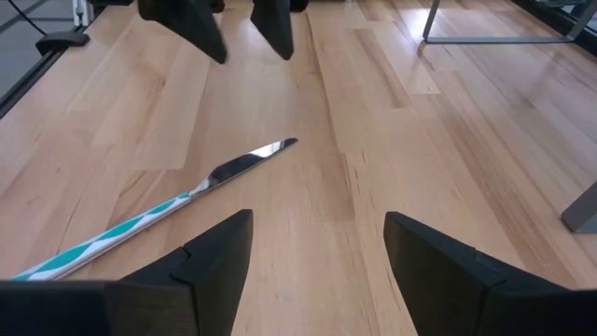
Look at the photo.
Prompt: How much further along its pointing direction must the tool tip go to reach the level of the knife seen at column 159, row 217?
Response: Something like 10.4 centimetres.

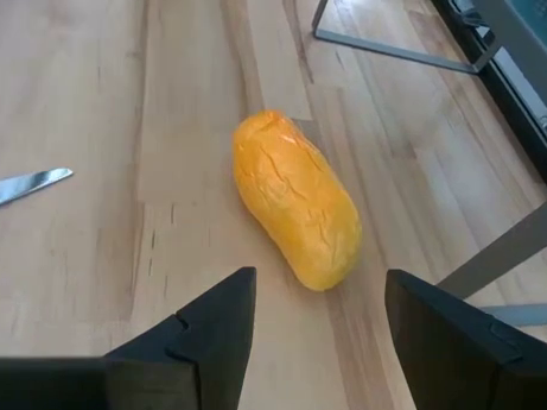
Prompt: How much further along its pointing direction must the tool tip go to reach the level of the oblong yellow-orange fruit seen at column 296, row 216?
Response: Something like 10.5 centimetres.

